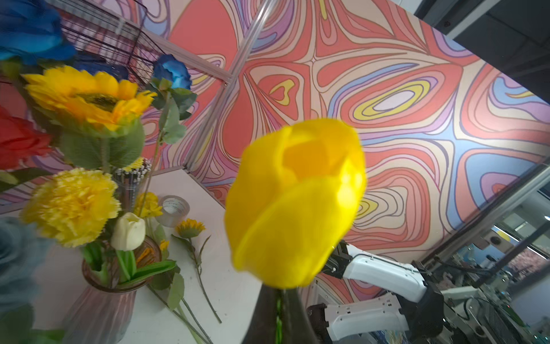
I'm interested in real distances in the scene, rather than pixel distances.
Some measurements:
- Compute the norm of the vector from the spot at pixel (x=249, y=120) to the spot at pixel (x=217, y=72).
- about 21.3 centimeters
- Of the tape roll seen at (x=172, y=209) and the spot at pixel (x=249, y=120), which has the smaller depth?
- the tape roll seen at (x=172, y=209)
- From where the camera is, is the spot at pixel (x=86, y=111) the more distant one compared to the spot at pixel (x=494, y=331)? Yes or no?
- no
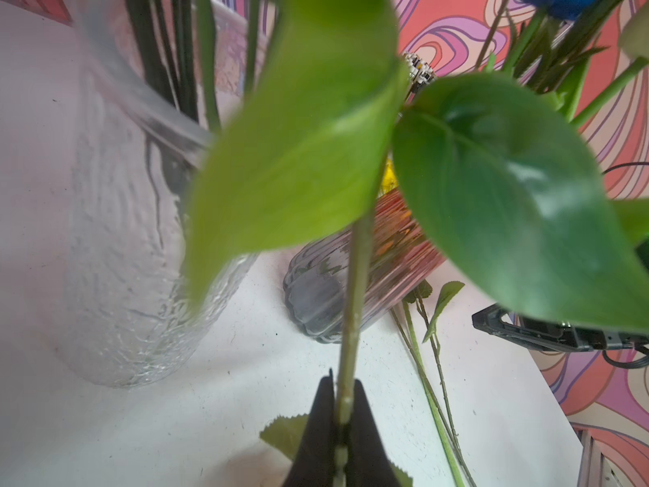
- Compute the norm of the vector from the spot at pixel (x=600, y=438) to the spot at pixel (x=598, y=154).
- about 55.7 centimeters
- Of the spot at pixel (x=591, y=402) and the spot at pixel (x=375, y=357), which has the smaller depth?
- the spot at pixel (x=375, y=357)
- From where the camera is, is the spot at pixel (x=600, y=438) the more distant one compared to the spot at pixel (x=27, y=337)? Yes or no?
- yes
